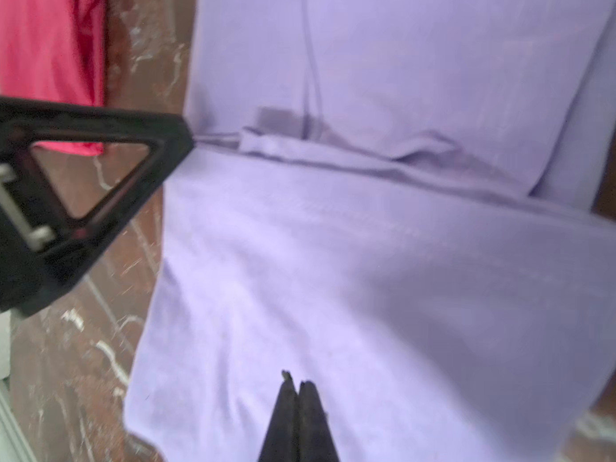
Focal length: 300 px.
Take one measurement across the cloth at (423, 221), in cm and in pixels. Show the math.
True size ≈ 19.2 cm
Endpoints: (163, 221), (611, 221)
Size in pixels = 611 − 163 = 448 px
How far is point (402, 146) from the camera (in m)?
0.11
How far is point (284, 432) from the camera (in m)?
0.07
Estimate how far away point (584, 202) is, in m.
0.09
